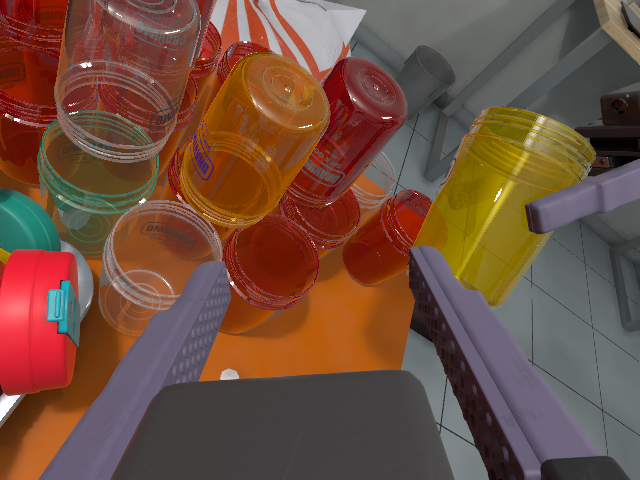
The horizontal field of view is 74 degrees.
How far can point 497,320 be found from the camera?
0.112 meters

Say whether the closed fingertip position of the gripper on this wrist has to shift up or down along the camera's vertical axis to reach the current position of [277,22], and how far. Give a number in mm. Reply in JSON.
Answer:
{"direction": "up", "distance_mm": 397}

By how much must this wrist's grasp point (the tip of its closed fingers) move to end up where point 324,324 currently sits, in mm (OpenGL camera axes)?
(6, -78, -294)

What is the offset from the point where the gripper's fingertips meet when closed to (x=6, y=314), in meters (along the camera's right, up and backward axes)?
(-0.158, -0.025, -0.048)

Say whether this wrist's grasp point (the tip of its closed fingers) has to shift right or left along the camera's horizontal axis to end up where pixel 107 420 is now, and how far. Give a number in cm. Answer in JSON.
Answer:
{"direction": "left", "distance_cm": 4.3}

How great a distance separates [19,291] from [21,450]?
0.472 ft

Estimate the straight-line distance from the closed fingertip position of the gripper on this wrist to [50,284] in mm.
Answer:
158

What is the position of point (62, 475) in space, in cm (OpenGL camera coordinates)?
(-4.6, -4.2, -7.7)

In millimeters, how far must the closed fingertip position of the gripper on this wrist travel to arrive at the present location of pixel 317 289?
314

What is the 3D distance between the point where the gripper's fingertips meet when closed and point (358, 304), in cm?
34.0

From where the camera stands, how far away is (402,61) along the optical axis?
2252 millimetres

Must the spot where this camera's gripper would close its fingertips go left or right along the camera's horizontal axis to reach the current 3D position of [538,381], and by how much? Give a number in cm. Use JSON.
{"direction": "right", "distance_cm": 4.7}

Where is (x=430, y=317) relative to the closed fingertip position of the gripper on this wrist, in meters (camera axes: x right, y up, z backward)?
(0.036, -0.011, 0.033)

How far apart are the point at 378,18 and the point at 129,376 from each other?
93.09 inches

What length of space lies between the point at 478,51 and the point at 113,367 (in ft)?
7.404

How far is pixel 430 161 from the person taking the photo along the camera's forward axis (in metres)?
2.022

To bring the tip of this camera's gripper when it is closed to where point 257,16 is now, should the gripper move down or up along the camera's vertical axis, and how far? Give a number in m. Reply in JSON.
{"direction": "up", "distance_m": 0.386}

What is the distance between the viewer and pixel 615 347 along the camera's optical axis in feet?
7.065

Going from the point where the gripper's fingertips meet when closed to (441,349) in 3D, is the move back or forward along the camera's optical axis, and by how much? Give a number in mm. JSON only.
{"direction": "back", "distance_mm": 47}

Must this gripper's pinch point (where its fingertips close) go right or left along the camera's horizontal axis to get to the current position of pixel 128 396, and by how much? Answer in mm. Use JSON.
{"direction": "left", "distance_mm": 42}
